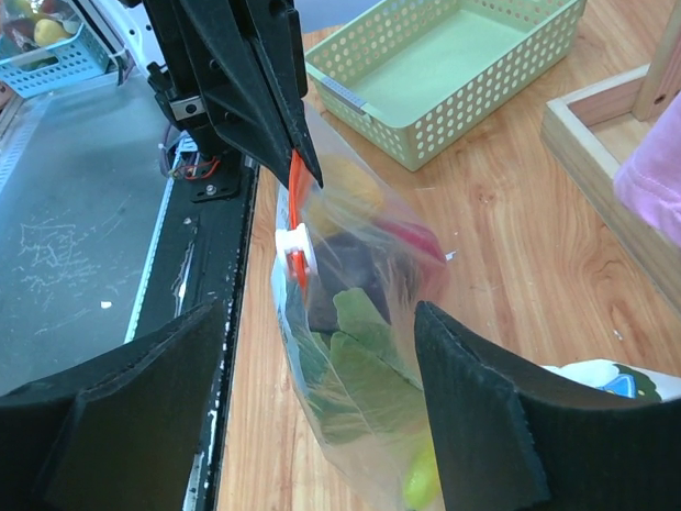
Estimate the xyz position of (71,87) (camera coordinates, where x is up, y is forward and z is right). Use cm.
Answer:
(33.6, 84.0, -53.7)

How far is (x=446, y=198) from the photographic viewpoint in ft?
1.562

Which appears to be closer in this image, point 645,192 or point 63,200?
point 645,192

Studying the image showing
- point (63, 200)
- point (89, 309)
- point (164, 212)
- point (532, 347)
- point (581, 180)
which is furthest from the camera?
point (63, 200)

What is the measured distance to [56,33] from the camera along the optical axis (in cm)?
80.3

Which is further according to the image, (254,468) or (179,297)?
(179,297)

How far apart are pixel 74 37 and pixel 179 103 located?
729mm

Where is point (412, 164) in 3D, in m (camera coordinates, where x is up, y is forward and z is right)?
(0.105, 0.492, 0.083)

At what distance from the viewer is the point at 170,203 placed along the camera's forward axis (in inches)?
22.87

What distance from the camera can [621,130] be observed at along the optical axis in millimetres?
457

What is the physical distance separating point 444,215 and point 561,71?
0.844ft

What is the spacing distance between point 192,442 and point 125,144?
0.692 meters

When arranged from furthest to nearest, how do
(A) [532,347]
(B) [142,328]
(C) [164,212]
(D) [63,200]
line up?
1. (D) [63,200]
2. (C) [164,212]
3. (B) [142,328]
4. (A) [532,347]

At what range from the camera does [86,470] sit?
0.065 metres

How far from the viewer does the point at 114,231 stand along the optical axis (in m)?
0.582

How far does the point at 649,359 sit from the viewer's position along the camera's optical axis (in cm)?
34.3

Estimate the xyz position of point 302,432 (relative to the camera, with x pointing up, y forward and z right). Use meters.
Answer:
(-0.159, 0.382, -0.034)

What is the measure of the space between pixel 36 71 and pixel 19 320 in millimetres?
545

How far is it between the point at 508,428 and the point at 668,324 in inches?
14.88

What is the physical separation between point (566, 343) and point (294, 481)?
0.260 meters

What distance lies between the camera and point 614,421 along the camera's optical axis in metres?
0.043

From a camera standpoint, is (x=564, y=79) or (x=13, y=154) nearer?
(x=564, y=79)

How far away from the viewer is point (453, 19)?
25.10 inches
